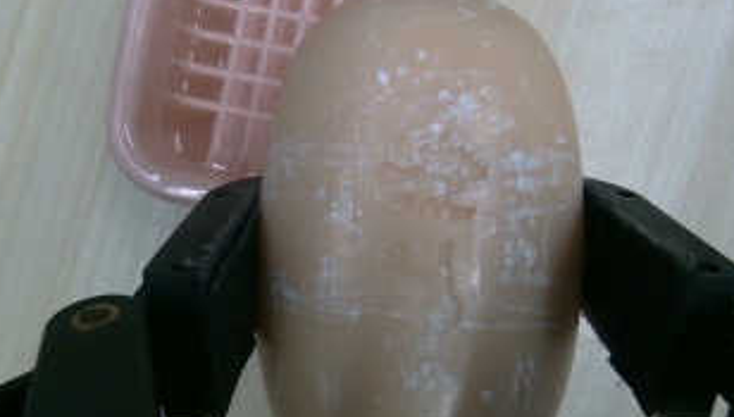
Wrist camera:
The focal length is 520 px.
Looking at this photo, what's the depth of the dish seen at (213,51)? Measure in m. Return JSON.
Answer: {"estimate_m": 0.148}
Is the spot at (501,110) set back farther from the camera than the spot at (234,89)? Return JSON.
Answer: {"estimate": false}
Tell me if the spot at (291,113) is beyond 0.04 m from the camera. Return JSON.
Answer: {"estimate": true}
Camera distance of the spot at (377,403)? Measure in m. Return JSON.
Answer: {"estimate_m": 0.074}
whether the spot at (280,401) is farther from the viewer than the spot at (96,53)
Return JSON.
Answer: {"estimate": false}
What is the Euclidean distance between the dish seen at (213,51) and the spot at (501,110)? Measure in m. Return JSON.
Answer: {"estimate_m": 0.101}
If I'm looking through this camera, how far away is the spot at (465,365)? Measure in m. Return JSON.
Answer: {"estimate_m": 0.074}
